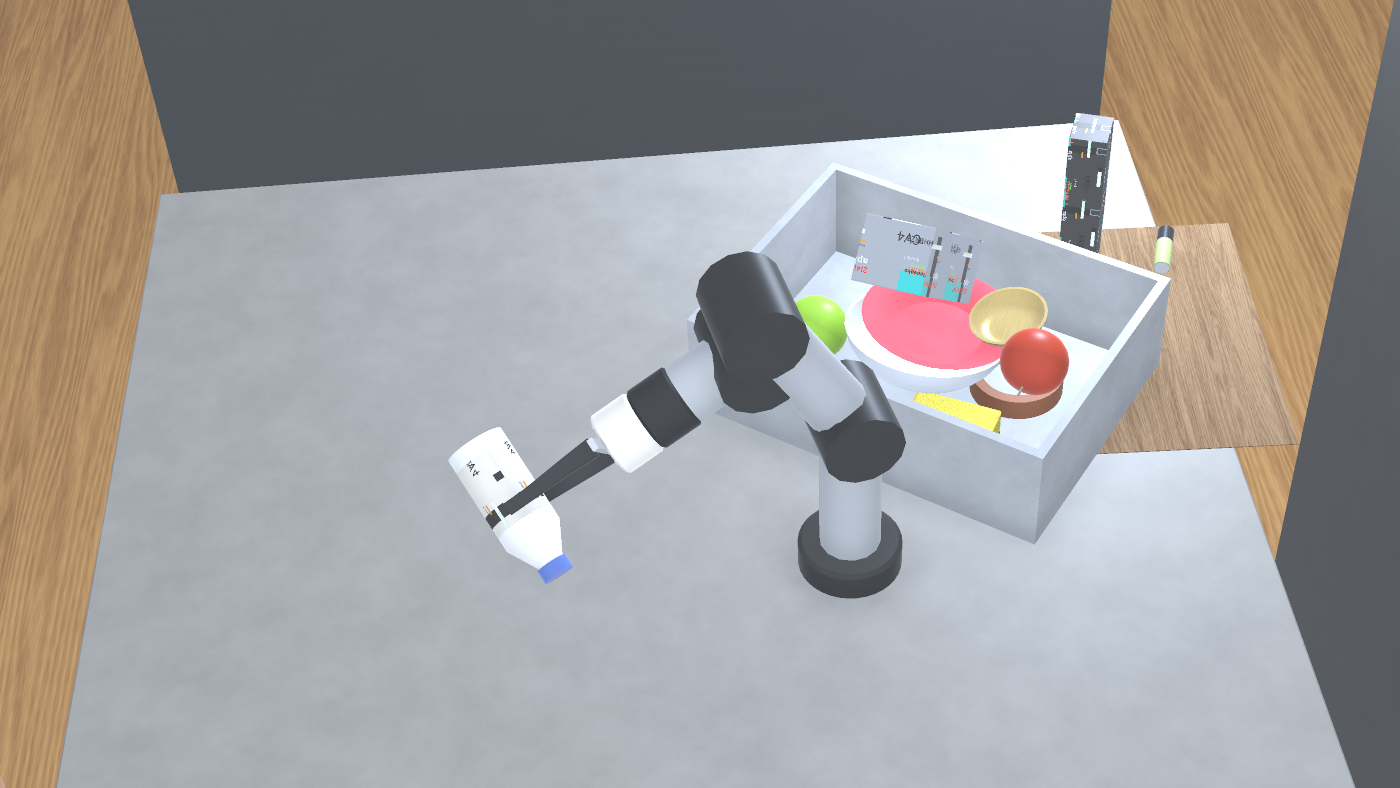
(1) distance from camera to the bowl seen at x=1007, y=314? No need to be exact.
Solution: 7 ft
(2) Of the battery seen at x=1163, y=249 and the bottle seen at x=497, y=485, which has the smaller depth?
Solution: The bottle
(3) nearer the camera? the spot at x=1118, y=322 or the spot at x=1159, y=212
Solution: The spot at x=1118, y=322
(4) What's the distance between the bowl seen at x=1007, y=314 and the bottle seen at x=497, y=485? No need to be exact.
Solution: 2 ft
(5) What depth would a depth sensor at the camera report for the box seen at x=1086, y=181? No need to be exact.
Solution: 8 ft
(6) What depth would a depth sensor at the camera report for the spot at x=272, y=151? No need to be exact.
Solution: 9 ft
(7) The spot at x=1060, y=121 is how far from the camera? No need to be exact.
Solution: 9 ft
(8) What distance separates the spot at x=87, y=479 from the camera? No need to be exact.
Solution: 11 ft
